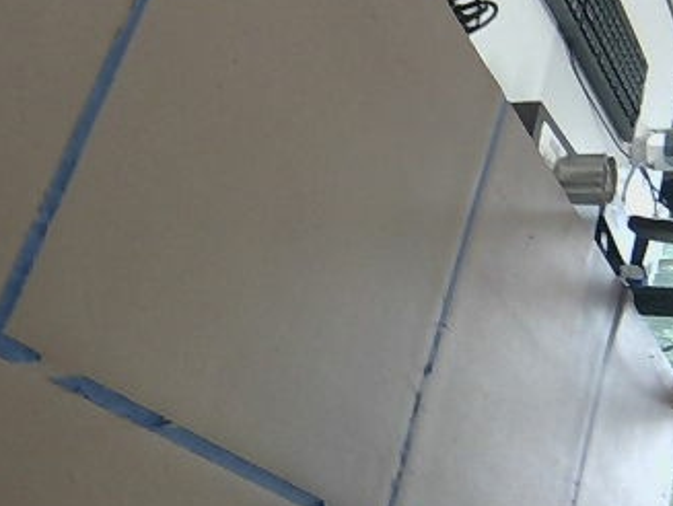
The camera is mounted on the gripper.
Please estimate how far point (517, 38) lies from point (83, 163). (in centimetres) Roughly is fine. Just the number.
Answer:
77
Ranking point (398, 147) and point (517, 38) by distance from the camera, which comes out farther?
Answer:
point (517, 38)
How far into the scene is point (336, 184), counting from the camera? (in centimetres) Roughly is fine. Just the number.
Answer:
64
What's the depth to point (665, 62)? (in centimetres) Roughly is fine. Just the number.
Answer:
168
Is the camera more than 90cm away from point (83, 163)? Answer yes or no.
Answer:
no
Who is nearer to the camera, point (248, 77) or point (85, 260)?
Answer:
point (85, 260)
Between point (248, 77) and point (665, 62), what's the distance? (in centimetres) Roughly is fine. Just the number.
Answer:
131
